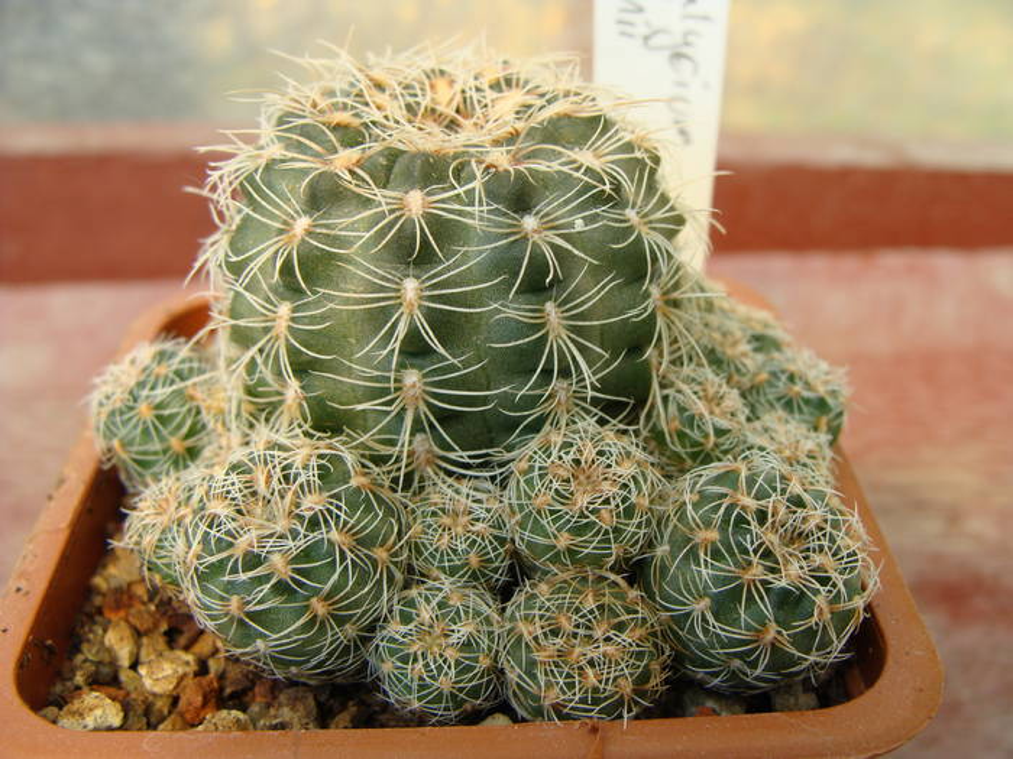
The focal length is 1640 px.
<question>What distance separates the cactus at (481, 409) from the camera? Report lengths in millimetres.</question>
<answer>about 146 millimetres</answer>
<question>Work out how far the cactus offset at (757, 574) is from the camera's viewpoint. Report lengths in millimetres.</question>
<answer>about 137 millimetres</answer>
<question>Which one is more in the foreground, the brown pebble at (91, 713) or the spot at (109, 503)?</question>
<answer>the brown pebble at (91, 713)</answer>
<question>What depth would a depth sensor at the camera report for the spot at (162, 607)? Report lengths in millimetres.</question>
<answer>about 163 millimetres</answer>
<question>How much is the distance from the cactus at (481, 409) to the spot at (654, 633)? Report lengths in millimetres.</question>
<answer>about 25 millimetres</answer>
